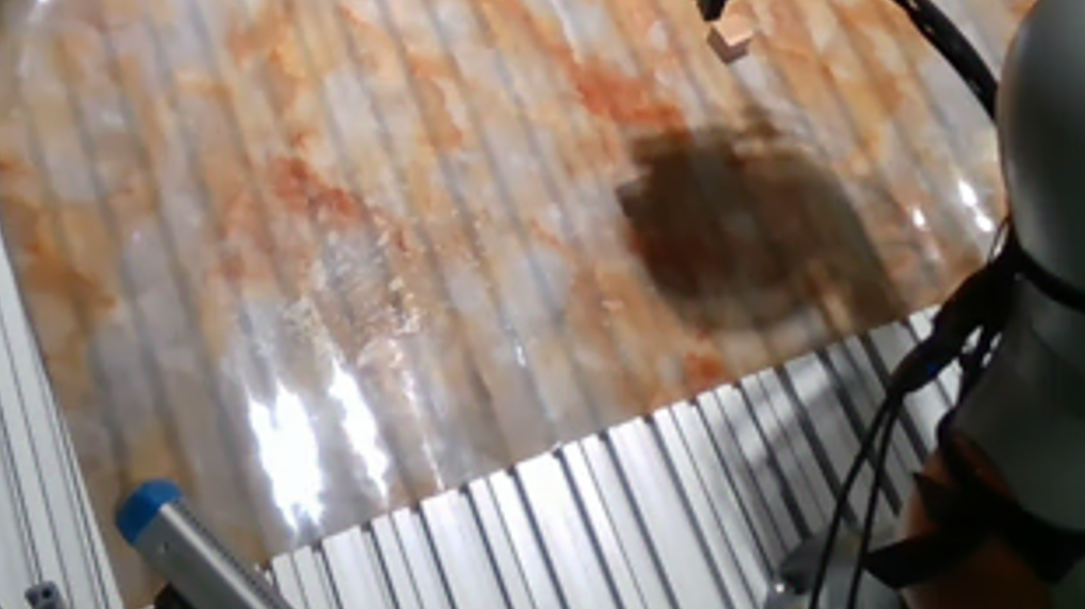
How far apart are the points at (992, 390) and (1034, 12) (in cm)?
26.4
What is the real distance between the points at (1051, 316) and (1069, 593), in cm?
18.5
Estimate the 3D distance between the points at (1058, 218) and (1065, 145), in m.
0.05
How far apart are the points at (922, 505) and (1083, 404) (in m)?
0.14
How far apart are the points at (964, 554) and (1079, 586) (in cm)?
6.6
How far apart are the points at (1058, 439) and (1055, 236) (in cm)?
15.7
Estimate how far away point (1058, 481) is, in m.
0.90
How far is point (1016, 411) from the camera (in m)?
0.91
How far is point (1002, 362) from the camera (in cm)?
92.2
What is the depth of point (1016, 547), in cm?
92.1
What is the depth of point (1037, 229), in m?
0.80
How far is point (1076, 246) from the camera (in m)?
0.78
